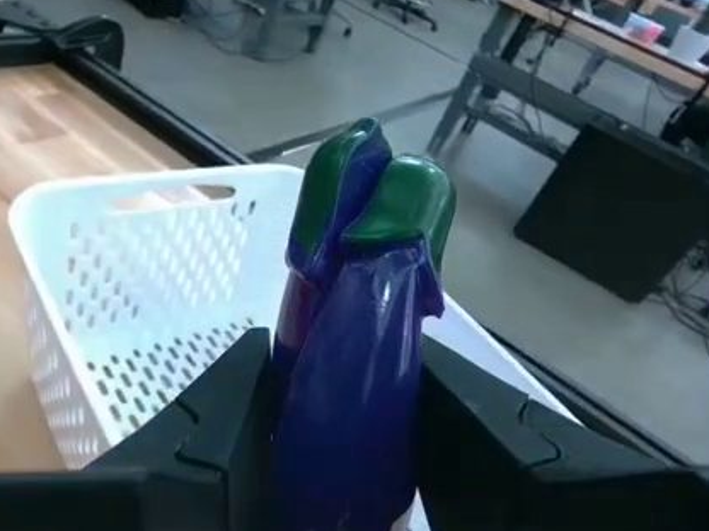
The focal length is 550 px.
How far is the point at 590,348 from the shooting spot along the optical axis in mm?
2097

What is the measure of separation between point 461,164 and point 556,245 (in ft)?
2.45

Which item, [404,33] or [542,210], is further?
[404,33]

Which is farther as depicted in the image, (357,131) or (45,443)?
(45,443)

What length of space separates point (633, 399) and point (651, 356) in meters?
0.32

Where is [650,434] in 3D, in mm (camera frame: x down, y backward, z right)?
(96, -334, 166)

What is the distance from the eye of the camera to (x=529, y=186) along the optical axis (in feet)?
10.18

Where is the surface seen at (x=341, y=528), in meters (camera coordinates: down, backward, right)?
(0.039, -0.083, -0.002)

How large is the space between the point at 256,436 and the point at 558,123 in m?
3.16

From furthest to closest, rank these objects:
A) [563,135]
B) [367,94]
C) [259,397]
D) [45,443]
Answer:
[367,94], [563,135], [45,443], [259,397]

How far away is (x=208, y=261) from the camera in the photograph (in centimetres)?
26.5

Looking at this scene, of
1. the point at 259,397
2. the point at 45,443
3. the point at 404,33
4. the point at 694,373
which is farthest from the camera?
the point at 404,33

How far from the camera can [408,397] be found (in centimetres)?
8.5

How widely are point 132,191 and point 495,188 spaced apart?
9.355 feet

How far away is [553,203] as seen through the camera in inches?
97.16

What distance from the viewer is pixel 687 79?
233.8 centimetres

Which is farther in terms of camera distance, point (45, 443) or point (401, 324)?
point (45, 443)

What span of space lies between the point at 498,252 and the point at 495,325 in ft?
1.67

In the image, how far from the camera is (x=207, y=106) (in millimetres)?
2473

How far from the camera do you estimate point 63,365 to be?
0.15 m

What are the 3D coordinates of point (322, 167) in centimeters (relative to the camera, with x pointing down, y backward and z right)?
(-1.6, -8.9, -0.5)

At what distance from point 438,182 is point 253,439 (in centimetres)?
5.0

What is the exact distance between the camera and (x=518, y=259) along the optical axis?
2.42 meters
